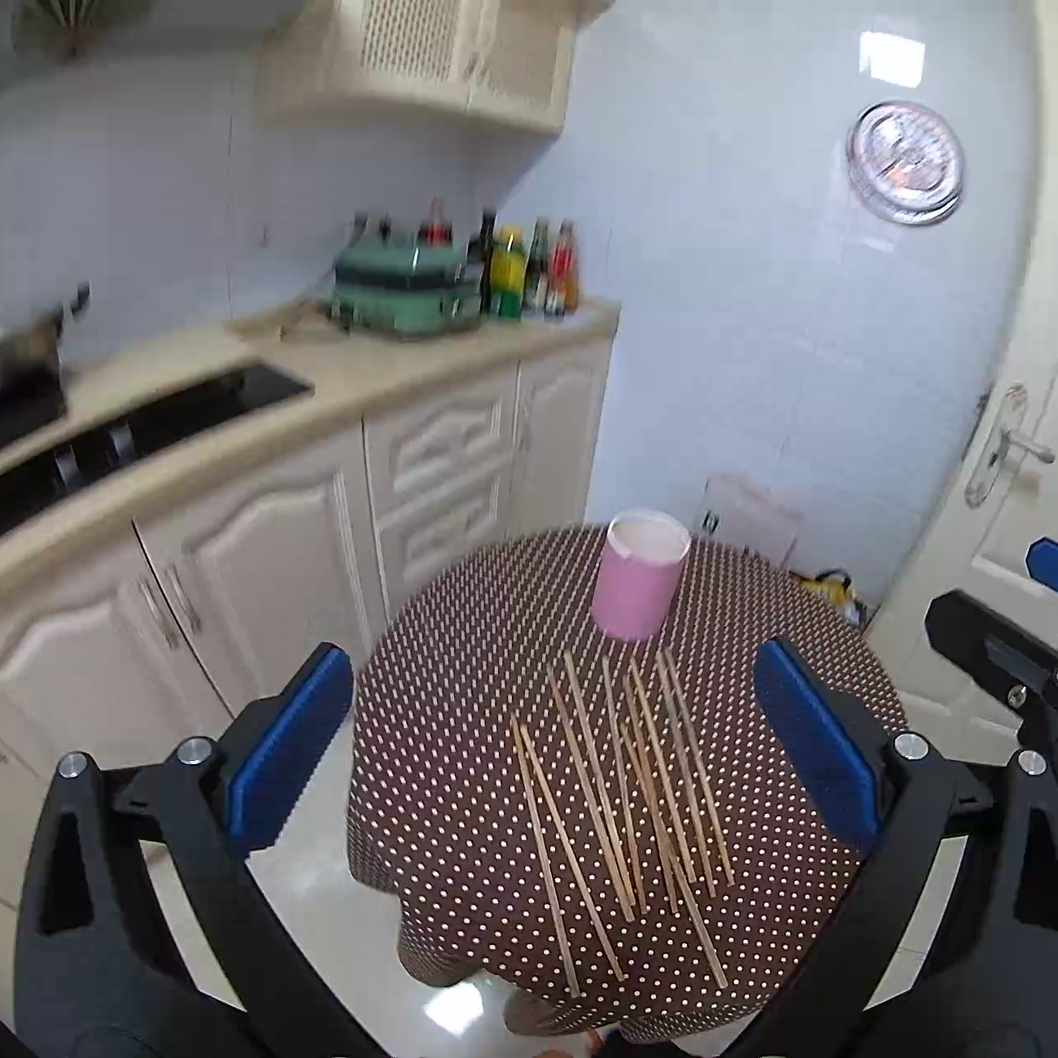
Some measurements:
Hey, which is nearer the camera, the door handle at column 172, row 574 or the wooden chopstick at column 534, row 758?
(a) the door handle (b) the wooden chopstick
b
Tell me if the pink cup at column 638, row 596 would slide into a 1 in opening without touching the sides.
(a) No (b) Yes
a
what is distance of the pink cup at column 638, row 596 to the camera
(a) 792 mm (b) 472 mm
b
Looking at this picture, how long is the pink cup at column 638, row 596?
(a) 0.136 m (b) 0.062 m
a
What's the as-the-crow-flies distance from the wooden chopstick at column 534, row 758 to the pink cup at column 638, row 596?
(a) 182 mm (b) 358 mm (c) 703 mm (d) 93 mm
a
